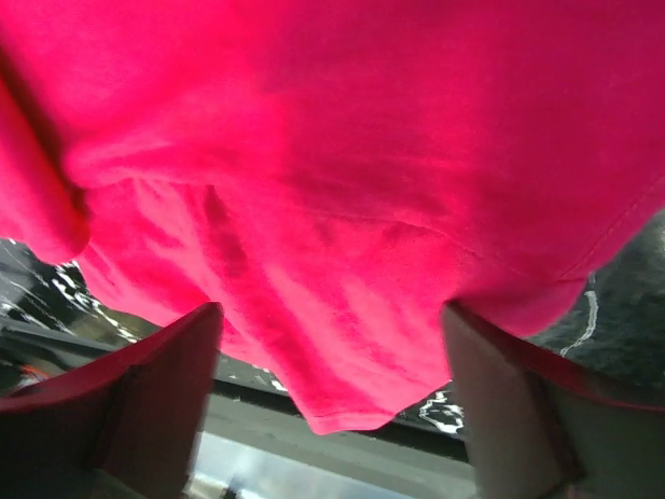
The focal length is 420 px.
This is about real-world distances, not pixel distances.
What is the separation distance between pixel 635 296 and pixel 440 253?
0.181 feet

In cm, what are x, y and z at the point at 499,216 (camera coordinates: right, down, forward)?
(4.3, -0.9, 10.9)

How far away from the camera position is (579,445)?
6.7 cm

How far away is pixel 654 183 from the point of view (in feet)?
0.298

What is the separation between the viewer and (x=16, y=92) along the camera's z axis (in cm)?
13.0

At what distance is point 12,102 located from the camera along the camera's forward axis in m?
0.130

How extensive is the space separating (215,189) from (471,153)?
80 mm

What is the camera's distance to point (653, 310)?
0.386 ft

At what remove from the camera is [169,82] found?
4.50 inches

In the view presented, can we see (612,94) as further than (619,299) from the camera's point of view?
No

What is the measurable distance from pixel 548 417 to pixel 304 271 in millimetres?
87

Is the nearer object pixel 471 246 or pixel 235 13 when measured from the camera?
pixel 235 13

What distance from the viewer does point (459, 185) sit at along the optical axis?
10.8cm

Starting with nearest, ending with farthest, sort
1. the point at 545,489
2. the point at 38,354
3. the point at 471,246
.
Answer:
the point at 545,489 < the point at 471,246 < the point at 38,354

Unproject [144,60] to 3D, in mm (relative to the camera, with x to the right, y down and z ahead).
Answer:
(-50, -50, 112)

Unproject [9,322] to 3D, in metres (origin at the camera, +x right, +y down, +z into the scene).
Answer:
(-0.294, 0.067, 0.380)

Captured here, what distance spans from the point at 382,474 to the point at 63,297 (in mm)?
271

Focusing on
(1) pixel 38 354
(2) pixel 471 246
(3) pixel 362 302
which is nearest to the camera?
(2) pixel 471 246

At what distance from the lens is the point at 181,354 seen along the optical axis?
0.111 meters

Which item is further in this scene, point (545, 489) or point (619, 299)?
point (619, 299)

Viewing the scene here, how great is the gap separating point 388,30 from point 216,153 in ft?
0.202

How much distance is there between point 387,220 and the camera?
12.3 cm

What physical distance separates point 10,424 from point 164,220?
110 millimetres
